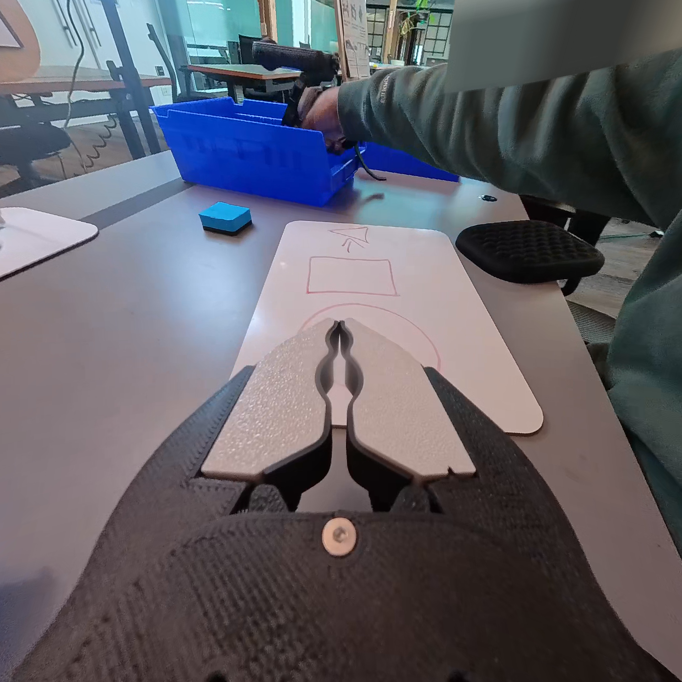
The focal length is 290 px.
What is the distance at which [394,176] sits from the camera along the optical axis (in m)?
0.608

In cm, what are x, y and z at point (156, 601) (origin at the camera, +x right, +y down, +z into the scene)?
(-2.7, 3.9, 4.2)

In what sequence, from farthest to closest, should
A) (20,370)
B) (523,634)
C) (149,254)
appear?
(149,254)
(20,370)
(523,634)

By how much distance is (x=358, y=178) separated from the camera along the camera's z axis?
0.588 m

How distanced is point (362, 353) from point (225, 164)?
499mm

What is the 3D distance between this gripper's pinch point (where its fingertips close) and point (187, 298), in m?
0.203

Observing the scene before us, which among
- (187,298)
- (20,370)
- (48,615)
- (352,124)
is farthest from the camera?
(352,124)

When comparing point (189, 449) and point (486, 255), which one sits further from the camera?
point (486, 255)

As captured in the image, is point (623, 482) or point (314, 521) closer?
point (314, 521)

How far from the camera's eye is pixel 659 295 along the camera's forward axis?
0.210 metres

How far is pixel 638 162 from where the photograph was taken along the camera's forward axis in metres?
0.241

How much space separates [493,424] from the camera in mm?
76

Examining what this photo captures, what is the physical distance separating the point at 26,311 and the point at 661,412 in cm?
50.7

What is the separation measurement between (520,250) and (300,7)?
7.213 meters

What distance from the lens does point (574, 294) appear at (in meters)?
1.690

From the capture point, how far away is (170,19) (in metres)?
4.387

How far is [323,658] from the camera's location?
38 millimetres

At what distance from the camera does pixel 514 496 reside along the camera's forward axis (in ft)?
0.197

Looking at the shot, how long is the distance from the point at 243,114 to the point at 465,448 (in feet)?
2.439

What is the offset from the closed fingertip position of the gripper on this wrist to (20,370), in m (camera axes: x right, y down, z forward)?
(-0.233, 0.031, 0.064)

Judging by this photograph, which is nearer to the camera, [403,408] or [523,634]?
[523,634]

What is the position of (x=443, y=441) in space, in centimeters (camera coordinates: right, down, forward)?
(2.5, 2.5, 7.1)

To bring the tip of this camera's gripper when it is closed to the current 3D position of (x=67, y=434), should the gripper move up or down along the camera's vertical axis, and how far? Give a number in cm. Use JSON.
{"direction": "down", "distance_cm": 6.7}

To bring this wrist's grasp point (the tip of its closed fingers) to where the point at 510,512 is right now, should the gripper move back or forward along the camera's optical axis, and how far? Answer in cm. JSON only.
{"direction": "back", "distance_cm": 8.7}

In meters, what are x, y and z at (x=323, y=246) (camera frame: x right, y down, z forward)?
(-0.022, -0.122, 0.368)

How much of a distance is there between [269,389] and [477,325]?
0.245 meters

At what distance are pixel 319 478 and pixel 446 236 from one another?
0.418 metres
